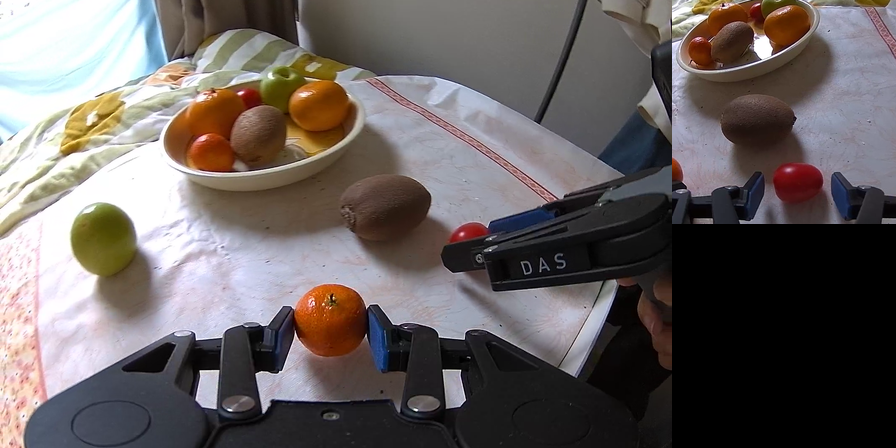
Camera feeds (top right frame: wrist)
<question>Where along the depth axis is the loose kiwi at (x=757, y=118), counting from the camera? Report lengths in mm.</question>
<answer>It's about 179 mm away.</answer>
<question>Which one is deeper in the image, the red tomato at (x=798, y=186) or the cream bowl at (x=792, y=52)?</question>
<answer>The cream bowl is farther.</answer>
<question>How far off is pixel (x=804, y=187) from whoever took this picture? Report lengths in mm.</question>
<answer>132 mm, roughly.</answer>
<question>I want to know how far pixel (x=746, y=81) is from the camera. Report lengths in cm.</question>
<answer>Estimated at 26.0 cm.</answer>
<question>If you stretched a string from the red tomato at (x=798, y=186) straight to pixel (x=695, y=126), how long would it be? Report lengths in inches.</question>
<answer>I get 5.8 in.</answer>
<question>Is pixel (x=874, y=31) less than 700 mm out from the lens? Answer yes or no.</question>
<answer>Yes</answer>
